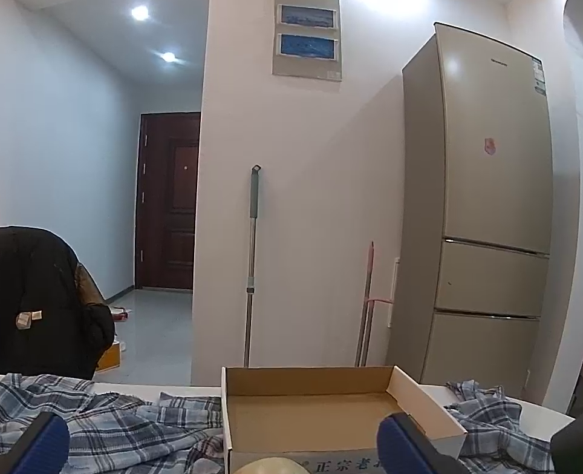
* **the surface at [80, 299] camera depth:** 1.25 metres
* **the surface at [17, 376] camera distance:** 0.38 metres
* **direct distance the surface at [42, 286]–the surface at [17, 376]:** 0.94 metres
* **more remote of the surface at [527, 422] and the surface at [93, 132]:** The surface at [93, 132]
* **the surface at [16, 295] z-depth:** 1.10 metres
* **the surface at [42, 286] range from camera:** 1.15 metres
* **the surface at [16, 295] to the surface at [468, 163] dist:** 1.72 metres
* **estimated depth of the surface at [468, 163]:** 1.21 metres
